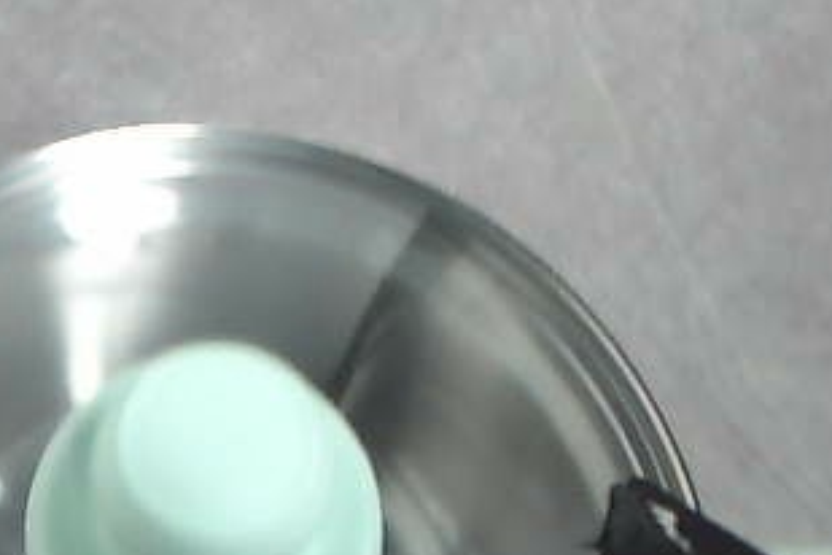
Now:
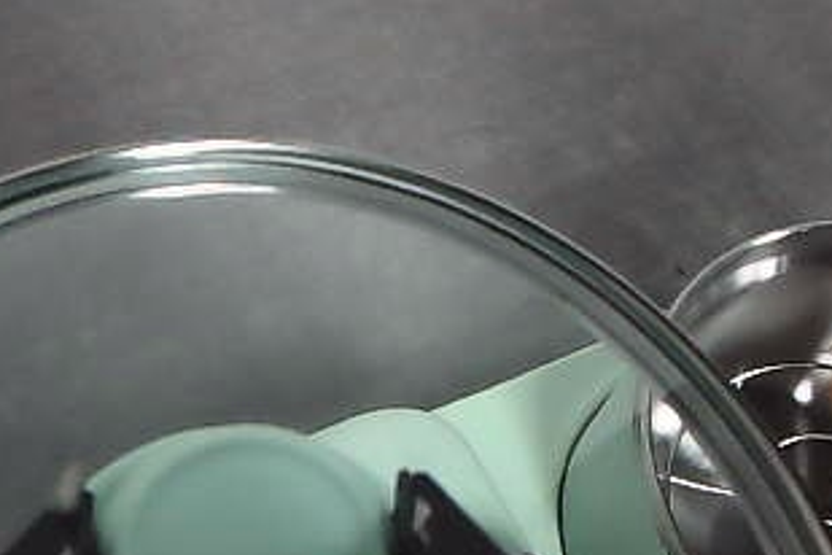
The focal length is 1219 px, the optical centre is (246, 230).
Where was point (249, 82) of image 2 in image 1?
out of view
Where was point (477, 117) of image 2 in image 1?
out of view
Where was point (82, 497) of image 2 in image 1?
on the gripper
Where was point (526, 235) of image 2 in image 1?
moved
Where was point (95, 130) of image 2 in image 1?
out of view
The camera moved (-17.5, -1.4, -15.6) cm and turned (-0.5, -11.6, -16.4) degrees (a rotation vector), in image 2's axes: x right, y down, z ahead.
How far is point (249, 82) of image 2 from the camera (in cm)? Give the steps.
Same point in image 1: out of view, so can't triangulate
Depth: about 58.0 cm
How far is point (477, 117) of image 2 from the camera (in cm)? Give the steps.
Same point in image 1: out of view, so can't triangulate
Depth: about 57.5 cm
